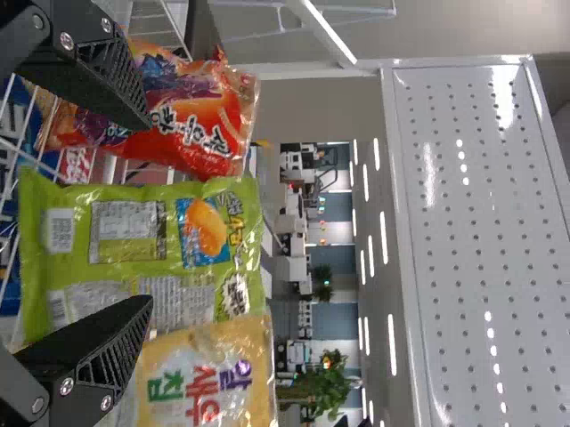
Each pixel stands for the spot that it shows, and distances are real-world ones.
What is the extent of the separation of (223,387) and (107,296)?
132 millimetres

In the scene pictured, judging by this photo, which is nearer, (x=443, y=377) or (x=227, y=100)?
(x=443, y=377)

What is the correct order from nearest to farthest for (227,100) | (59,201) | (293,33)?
(59,201) < (227,100) < (293,33)

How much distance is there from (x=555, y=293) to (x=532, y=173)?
13.0 cm

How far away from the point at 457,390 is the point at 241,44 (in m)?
1.952

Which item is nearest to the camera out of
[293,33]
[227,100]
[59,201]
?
[59,201]

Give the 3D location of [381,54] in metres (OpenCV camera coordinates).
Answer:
(0.489, -0.832, 1.844)

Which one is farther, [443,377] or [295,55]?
[295,55]

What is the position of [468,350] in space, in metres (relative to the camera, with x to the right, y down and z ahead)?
(0.170, 0.133, 0.331)

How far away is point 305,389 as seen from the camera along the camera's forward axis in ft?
21.090

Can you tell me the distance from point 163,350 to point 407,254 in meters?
0.250

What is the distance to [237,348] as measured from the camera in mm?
320

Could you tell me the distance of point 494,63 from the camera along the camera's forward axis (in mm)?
434

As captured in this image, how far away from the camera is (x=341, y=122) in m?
2.193

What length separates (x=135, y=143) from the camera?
1.149 ft

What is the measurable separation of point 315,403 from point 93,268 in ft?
22.874

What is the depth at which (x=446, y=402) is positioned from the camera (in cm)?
31.8

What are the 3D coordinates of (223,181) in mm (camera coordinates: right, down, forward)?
(-69, -33, 375)

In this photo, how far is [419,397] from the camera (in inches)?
12.58

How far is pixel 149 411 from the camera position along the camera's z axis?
0.916 feet

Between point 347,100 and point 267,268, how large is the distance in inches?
188.01

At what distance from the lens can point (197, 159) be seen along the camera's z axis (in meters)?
0.370
